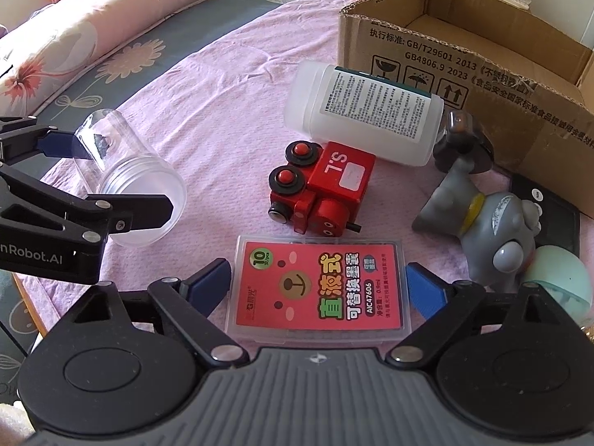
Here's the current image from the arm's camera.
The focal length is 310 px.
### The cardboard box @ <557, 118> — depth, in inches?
5.7

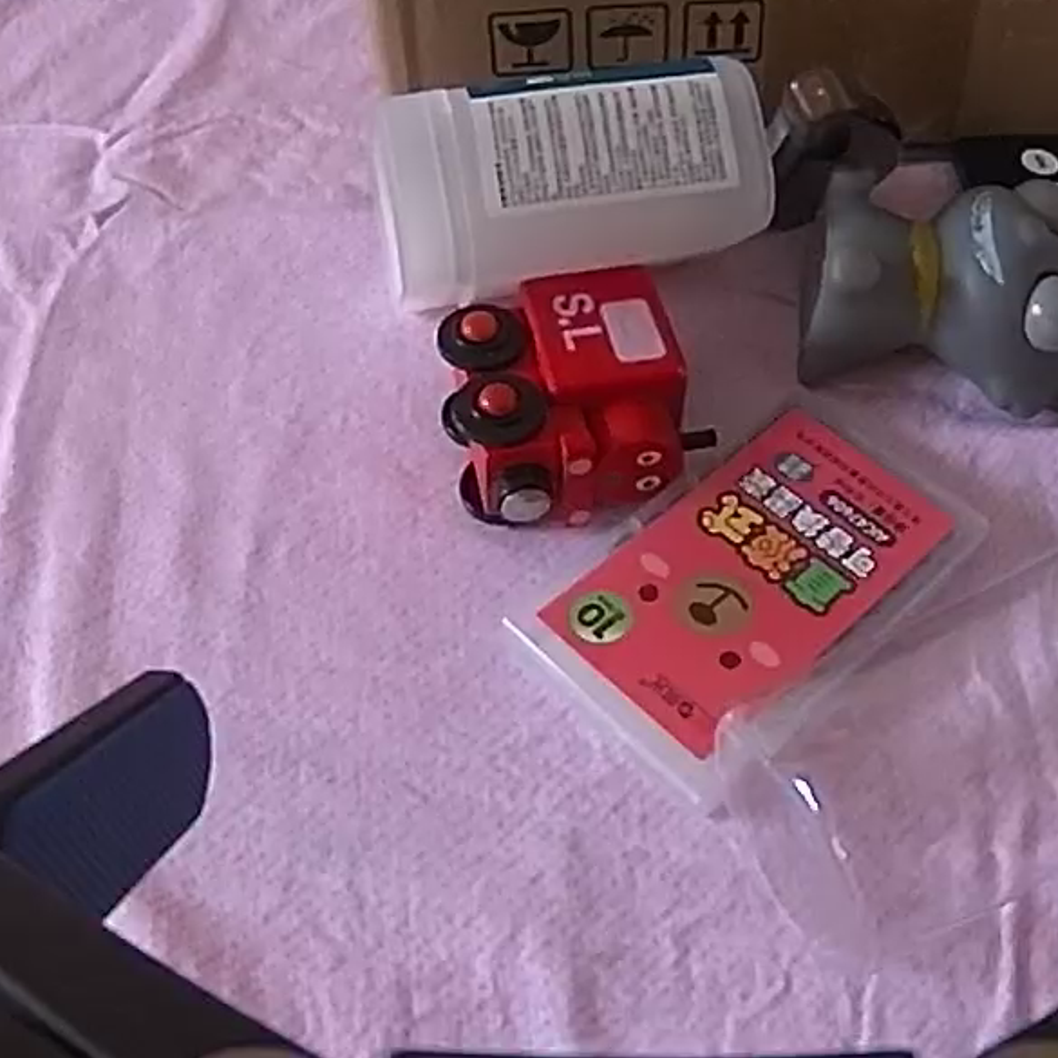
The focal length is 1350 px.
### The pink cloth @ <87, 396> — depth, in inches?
11.9

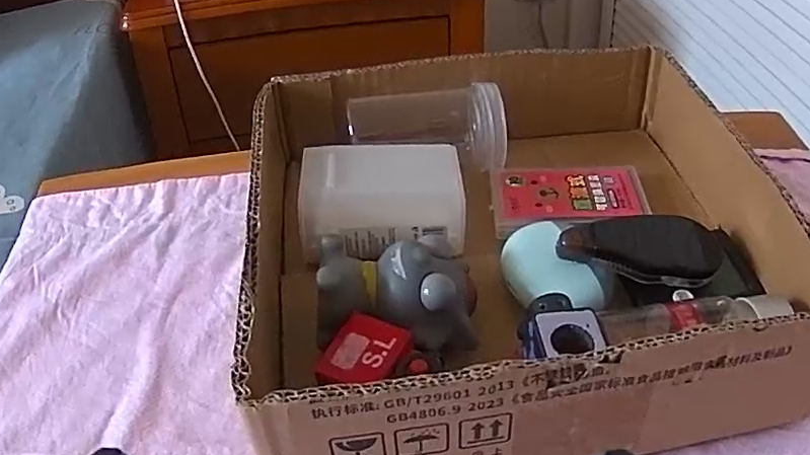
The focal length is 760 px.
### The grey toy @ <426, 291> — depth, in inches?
12.6

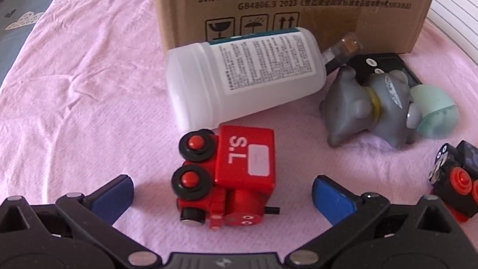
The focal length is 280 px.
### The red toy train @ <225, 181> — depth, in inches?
4.9

